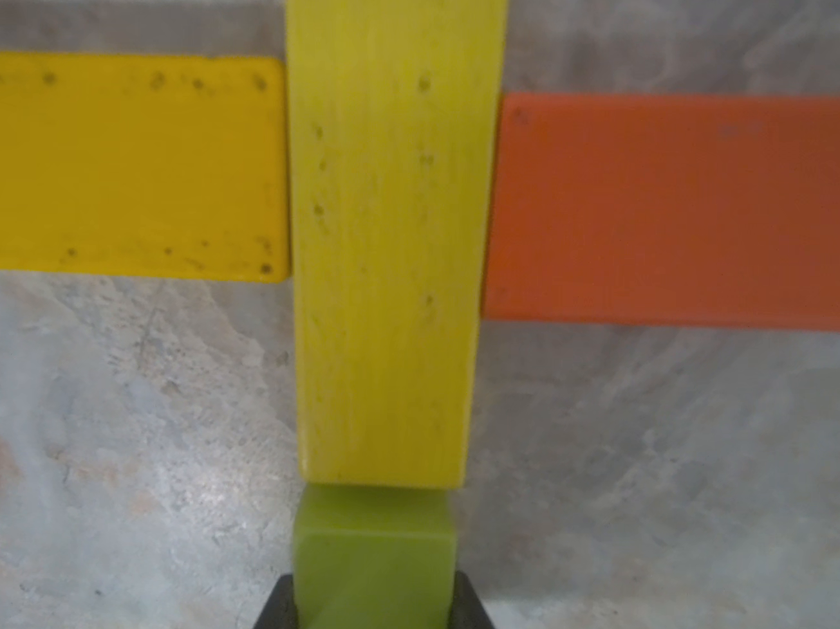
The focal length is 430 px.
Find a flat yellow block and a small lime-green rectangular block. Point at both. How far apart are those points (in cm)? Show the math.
Flat yellow block: at (91, 167), depth: about 6.5 cm
Small lime-green rectangular block: at (374, 558), depth: about 7.5 cm
Offset across the image: about 7.3 cm
Depth offset = 7.5 - 6.5 = 1.0 cm
Straight-line distance = sqrt(offset across the image^2 + depth offset^2) = sqrt(7.3^2 + 1.0^2) = 7.4 cm
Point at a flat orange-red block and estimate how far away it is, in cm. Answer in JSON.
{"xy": [705, 209], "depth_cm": 6.1}
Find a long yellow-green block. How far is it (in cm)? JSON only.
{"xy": [387, 204], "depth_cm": 6.3}
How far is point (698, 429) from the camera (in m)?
0.086
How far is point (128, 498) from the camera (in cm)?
9.8
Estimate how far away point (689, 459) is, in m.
0.087
